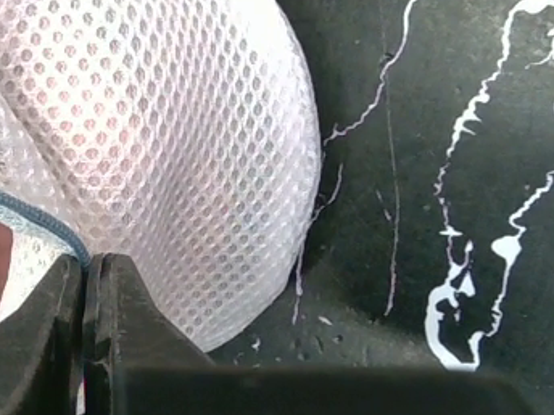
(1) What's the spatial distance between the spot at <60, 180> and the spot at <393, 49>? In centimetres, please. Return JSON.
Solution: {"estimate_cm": 11.4}
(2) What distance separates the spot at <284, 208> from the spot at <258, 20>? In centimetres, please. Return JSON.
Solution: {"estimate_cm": 5.1}
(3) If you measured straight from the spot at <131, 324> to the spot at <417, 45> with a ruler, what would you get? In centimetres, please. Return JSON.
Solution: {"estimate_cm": 14.4}
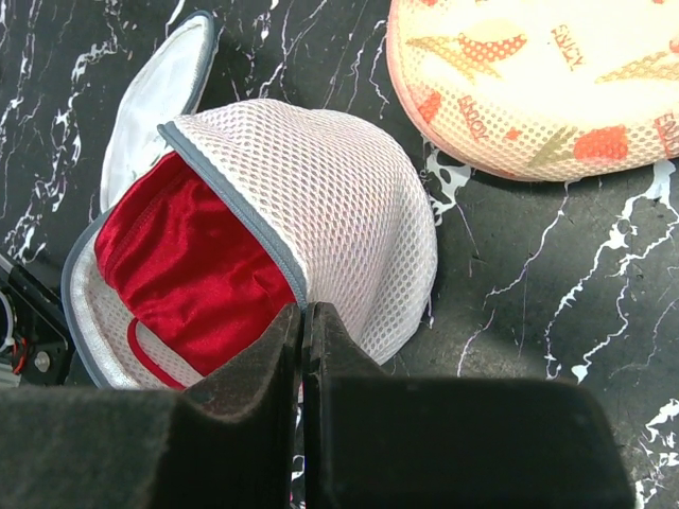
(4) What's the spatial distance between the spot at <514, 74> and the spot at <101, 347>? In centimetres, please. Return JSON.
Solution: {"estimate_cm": 23.2}
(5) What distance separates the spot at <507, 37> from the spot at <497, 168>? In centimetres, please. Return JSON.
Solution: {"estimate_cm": 5.7}
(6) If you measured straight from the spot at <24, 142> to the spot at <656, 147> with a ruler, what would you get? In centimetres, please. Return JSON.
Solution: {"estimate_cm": 52.1}
